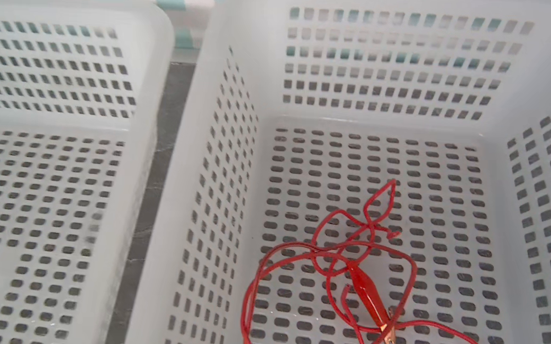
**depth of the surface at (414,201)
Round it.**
around 29 cm

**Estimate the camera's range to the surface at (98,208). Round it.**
around 28 cm

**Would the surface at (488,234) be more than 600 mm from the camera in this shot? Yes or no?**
no

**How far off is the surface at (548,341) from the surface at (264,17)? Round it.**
around 27 cm

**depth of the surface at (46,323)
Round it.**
around 24 cm

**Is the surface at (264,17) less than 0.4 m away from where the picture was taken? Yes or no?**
yes

